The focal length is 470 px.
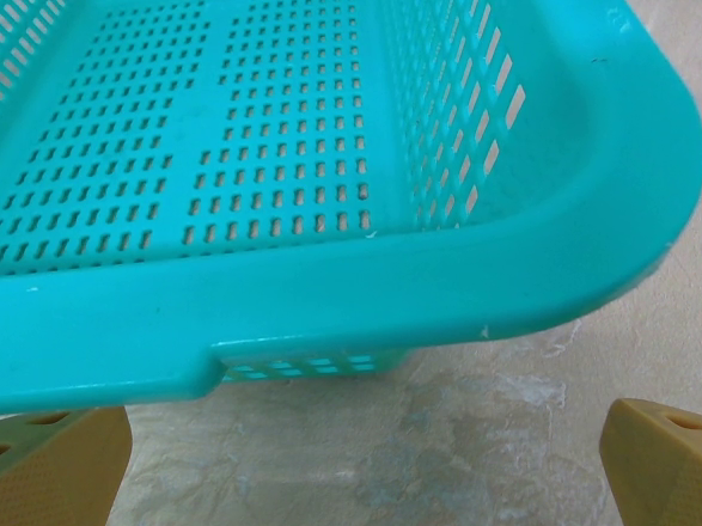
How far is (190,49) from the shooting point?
0.900 ft

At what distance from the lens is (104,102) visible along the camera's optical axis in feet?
0.827

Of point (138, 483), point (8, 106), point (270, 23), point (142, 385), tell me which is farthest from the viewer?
point (270, 23)

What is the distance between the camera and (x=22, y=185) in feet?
0.724

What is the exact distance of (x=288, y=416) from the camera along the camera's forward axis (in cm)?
15.1

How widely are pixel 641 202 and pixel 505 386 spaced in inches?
4.03

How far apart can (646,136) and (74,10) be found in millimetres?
355

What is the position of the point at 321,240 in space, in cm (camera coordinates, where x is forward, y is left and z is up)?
(18.5, 1.2, 0.9)

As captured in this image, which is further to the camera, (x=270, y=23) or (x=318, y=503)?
(x=270, y=23)

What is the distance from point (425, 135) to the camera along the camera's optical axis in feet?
0.584

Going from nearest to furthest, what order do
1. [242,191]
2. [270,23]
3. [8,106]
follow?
[242,191], [8,106], [270,23]

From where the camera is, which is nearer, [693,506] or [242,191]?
[693,506]

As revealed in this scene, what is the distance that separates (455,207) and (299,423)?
83mm

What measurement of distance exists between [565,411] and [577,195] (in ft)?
0.341

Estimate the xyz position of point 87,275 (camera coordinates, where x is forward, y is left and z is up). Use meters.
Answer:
(0.062, 0.034, -0.002)

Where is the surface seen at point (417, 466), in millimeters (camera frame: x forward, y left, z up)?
(138, -20, -59)

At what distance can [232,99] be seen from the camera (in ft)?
0.806

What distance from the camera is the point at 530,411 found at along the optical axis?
143 mm

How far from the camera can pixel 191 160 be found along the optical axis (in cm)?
22.0

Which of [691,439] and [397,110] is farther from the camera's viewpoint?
[397,110]

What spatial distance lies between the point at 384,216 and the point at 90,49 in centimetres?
22.7

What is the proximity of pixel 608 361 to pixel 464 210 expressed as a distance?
70 mm

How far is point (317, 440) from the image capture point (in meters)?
0.145
